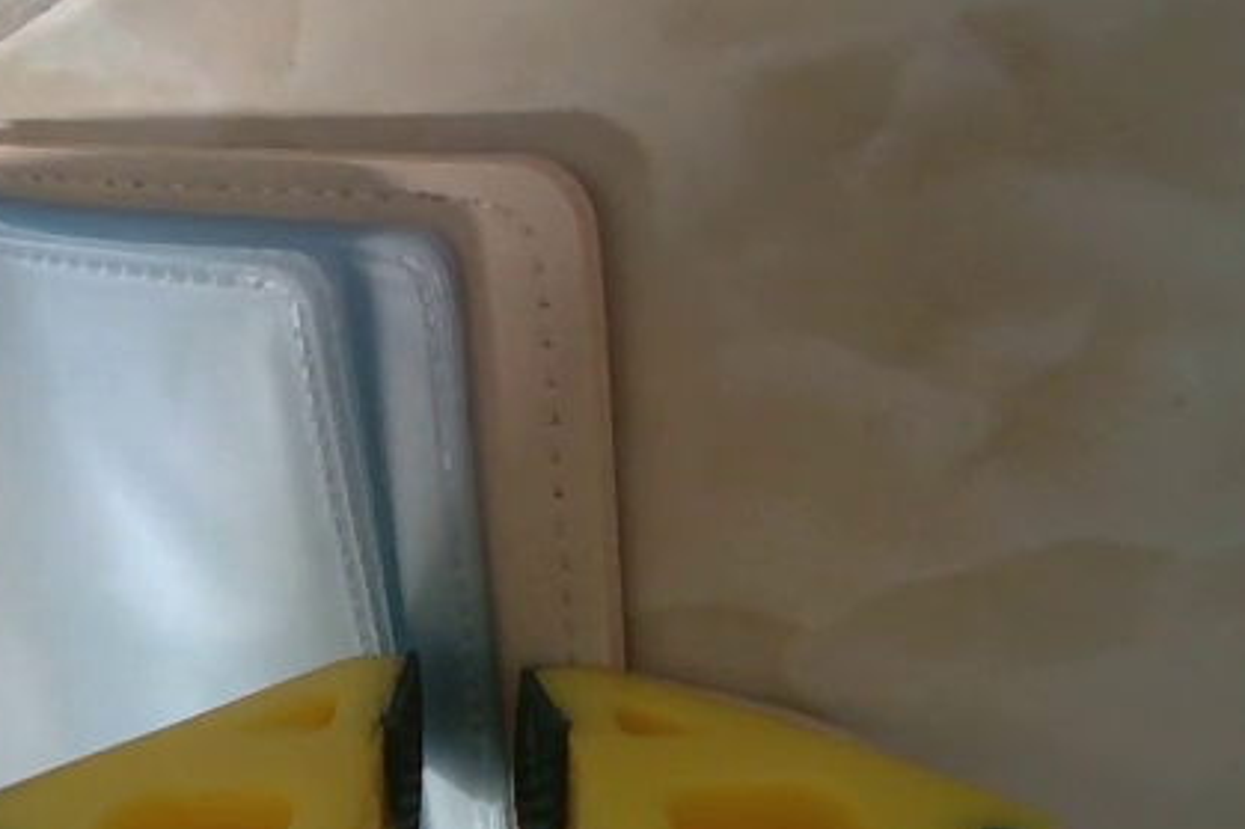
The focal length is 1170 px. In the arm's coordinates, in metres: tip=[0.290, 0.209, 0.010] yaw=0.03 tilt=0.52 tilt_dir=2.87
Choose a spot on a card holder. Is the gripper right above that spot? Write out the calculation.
Card holder: pixel (554, 405)
Spot straight below the gripper: (486, 709)
Gap right in the image ≈ 0.006 m
Gap up in the image ≈ 0.028 m
Image right, in the arm's axes = (cos(yaw), sin(yaw)) = (cos(0.03), sin(0.03)) = (1.000, 0.030)
Image up, in the arm's axes = (-sin(yaw), cos(yaw)) = (-0.030, 1.000)
Move = gap right × image right + gap up × image up = 0.006 × (1.000, 0.030) + 0.028 × (-0.030, 1.000) = (0.005, 0.028) m
Target = tip + move = (0.290, 0.209) + (0.005, 0.028) = (0.295, 0.237) m
Distance to move = √(0.005² + 0.028²) = 0.028 m
Lined up (within 0.02 m)? 0.028 ≥ 0.02, so no
